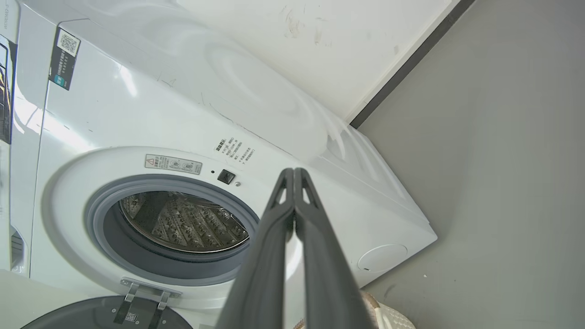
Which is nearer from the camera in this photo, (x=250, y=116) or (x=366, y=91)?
(x=250, y=116)

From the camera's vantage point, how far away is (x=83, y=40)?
0.763 feet

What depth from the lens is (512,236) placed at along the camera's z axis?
1.307ft

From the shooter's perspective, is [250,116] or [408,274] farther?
[408,274]

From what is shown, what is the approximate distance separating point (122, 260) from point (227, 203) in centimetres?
30.6

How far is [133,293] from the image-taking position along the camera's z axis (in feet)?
1.689

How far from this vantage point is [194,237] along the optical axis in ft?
2.121

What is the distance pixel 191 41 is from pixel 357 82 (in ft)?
2.143

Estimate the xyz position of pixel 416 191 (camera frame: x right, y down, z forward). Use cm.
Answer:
(34.6, 8.1, 61.6)

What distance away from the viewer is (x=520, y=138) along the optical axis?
455mm

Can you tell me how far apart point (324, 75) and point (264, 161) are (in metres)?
0.657

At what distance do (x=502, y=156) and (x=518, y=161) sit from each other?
3.3 cm

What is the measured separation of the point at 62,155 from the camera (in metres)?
0.306

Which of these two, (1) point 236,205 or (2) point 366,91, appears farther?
(2) point 366,91

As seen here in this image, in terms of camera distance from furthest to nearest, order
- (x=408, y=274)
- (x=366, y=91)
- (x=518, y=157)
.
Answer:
1. (x=366, y=91)
2. (x=408, y=274)
3. (x=518, y=157)

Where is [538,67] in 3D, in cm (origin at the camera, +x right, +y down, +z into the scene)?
(56.4, -21.6, 47.8)

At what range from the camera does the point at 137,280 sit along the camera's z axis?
0.525m

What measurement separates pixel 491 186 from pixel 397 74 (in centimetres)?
56.5

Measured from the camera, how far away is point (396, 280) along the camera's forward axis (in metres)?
0.546

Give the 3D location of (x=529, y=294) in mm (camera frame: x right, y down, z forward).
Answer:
(393, 217, 342)

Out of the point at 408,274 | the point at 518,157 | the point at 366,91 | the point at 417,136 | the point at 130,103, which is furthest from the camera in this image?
the point at 366,91

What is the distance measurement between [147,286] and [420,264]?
2.169 feet

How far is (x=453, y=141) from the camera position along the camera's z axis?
0.588 meters
